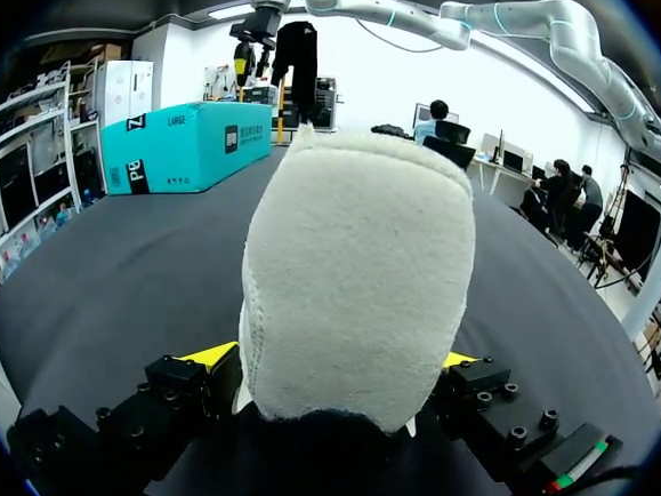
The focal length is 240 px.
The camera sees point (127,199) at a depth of 33.5 cm.
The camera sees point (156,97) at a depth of 211.5 cm.
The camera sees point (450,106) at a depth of 253.7 cm.
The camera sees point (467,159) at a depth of 159.4 cm.
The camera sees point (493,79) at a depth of 220.1 cm.
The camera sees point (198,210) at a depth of 29.6 cm.
